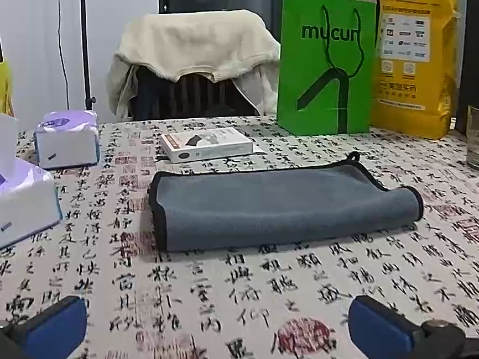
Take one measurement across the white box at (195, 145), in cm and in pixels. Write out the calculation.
Real size ~ 14.1 cm
Edge pixels: (163, 149), (250, 139)
Size in pixels = sqrt((250 - 163)**2 + (149 - 139)**2) = 88 px
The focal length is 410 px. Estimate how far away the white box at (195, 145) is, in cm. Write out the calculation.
Depth = focal length * real size / size in pixels = 410 * 14.1 / 88 = 65.7 cm
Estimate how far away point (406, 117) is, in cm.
78.5
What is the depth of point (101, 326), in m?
0.295
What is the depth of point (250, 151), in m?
0.661
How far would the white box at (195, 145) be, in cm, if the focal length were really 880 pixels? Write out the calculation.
Depth = focal length * real size / size in pixels = 880 * 14.1 / 88 = 141.0 cm
